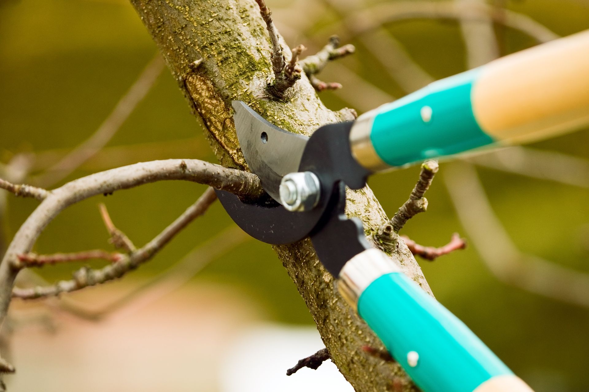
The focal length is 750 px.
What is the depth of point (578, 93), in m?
0.36
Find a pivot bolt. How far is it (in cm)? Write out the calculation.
Location: (300, 190)
Endpoints: (280, 202), (318, 181)
Apparent span = √((318 - 280)² + (202 - 181)²) = 43 px
Real span ≈ 2.6 cm
Depth = focal length × real span / apparent span = 750 × 2.6 / 43 = 45.3 cm
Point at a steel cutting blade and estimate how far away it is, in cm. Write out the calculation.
Location: (267, 147)
Endpoints: (236, 101), (279, 201)
Apparent span = √((279 - 236)² + (201 - 101)²) = 109 px
Real span ≈ 7.1 cm
Depth = focal length × real span / apparent span = 750 × 7.1 / 109 = 48.9 cm
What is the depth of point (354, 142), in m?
0.42
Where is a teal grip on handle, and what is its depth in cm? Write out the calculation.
Location: (429, 123)
Endpoints: (373, 145), (471, 105)
Apparent span = √((471 - 373)² + (145 - 105)²) = 106 px
Real span ≈ 5.5 cm
Depth = focal length × real span / apparent span = 750 × 5.5 / 106 = 38.9 cm
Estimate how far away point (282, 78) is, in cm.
49.0
